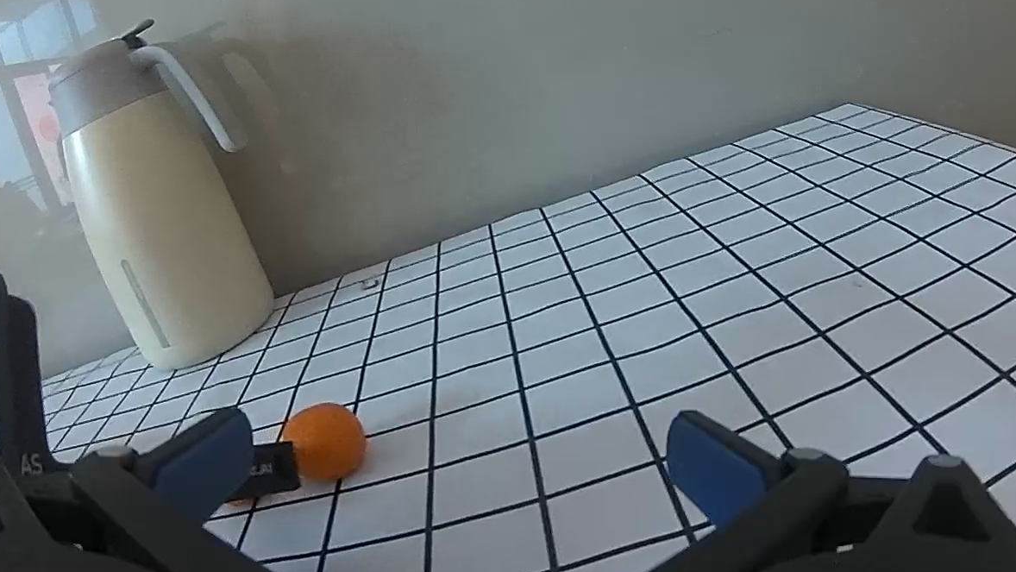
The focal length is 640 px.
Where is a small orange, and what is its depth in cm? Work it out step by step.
Pixel: (326, 434)
Edges: (308, 407), (345, 476)
Span in pixels = √((345 - 308)² + (476 - 407)²) = 78 px
True span ≈ 3.7 cm
Distance = focal length × true span / span in pixels = 640 × 3.7 / 78 = 30.4 cm
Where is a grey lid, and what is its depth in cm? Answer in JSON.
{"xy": [105, 80], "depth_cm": 43.4}
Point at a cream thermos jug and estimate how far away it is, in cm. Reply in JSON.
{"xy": [186, 282], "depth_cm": 47.6}
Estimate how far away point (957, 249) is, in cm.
26.5
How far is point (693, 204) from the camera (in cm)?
45.4
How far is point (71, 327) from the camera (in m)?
0.617
